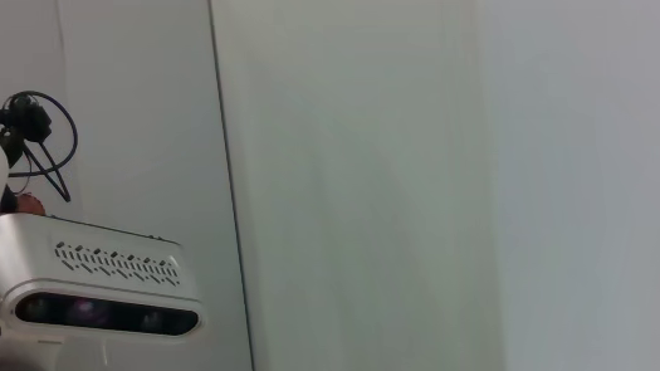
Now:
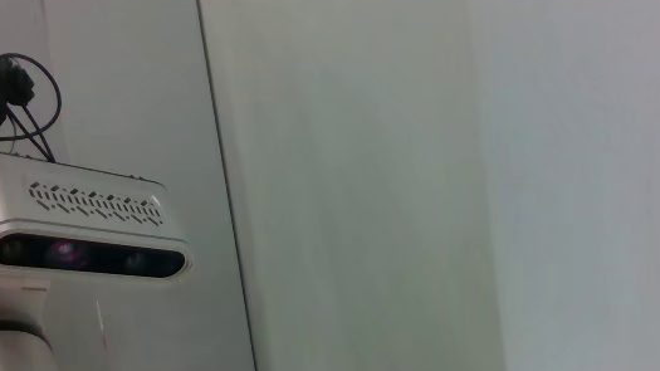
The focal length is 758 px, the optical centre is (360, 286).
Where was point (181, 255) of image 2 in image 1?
[195, 315]
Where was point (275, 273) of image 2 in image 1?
[282, 314]
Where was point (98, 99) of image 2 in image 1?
[114, 138]
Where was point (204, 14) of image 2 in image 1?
[221, 59]
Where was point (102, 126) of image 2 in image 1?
[116, 164]
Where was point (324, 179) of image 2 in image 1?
[334, 224]
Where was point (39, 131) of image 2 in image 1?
[55, 167]
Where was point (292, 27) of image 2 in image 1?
[307, 75]
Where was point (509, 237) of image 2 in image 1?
[516, 293]
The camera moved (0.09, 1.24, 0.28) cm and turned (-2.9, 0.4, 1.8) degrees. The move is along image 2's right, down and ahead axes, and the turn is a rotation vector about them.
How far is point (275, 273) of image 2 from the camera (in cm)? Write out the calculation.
Same point in image 1: (282, 314)
Lens distortion: small
Without the rotation = (282, 314) rotated by (2.9, -0.4, -1.8) degrees = (277, 278)
Shift in y = 278 - 273 = 5 px, too small to triangulate
Depth ≈ 156.8 cm
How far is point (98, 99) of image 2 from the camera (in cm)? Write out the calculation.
Same point in image 1: (114, 138)
Lens distortion: small
Without the rotation = (114, 138) rotated by (2.9, -0.4, -1.8) degrees = (100, 105)
Shift in y = 105 - 99 = 6 px, too small to triangulate
Depth ≈ 163.3 cm
